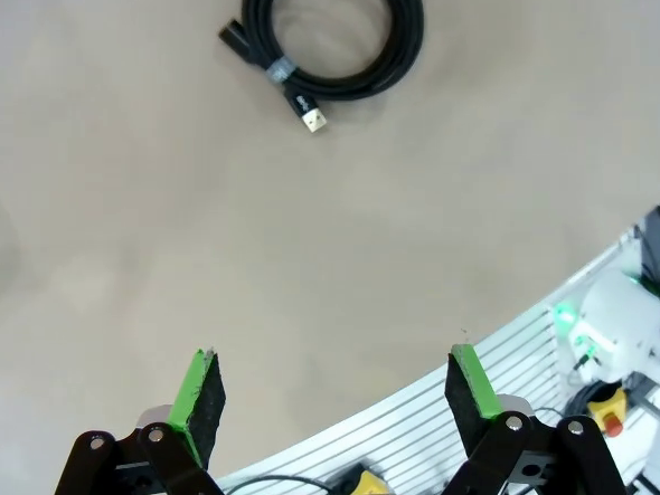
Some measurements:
pixel (226, 351) depth estimate = 0.301 m
farther of pixel (291, 39) and pixel (373, 315) = Pixel (373, 315)
which farther pixel (533, 88) vs pixel (20, 161) = Pixel (533, 88)
which nearer pixel (326, 254) vs pixel (79, 141) = Pixel (79, 141)
